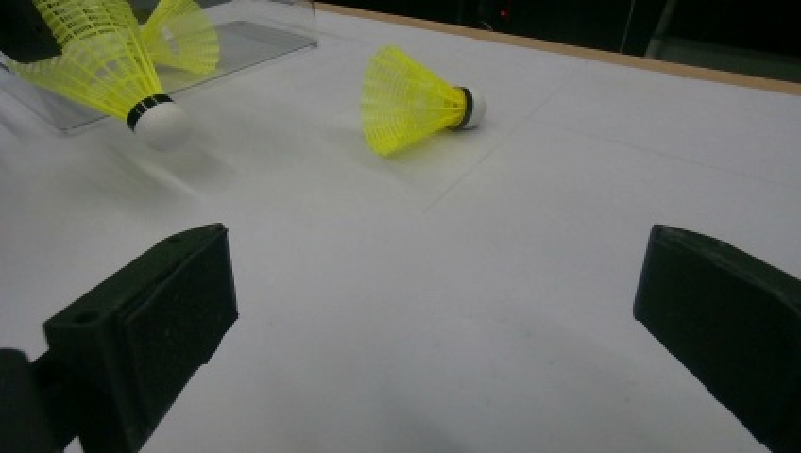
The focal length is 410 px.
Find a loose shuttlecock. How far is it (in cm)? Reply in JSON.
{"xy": [416, 99], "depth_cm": 25.5}
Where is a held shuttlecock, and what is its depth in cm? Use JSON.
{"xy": [102, 78], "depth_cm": 20.1}
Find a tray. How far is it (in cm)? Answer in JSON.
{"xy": [255, 42], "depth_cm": 37.7}
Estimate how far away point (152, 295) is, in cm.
6.2
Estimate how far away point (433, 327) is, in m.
0.163
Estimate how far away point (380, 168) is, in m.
0.250
